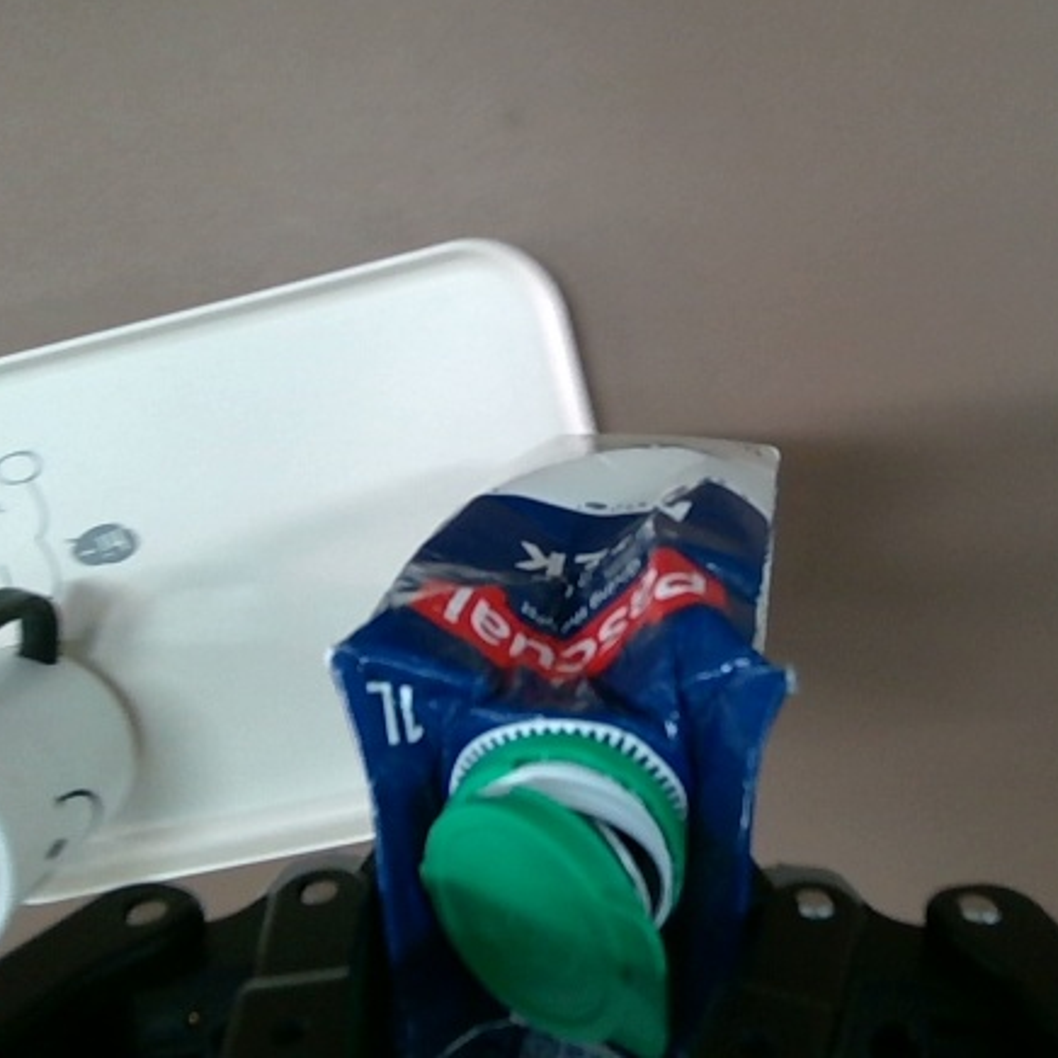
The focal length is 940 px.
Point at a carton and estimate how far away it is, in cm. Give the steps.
Location: (578, 668)
Edge pixels: (360, 748), (763, 748)
Apparent size = 763 - 360 = 403 px
Physical size ≈ 4.6 cm
Distance from the camera = focal length × physical size / apparent size = 940 × 4.6 / 403 = 10.7 cm
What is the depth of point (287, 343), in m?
0.357
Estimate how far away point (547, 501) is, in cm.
15.4
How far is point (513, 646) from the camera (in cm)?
11.4
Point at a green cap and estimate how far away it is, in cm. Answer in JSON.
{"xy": [554, 908], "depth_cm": 9.8}
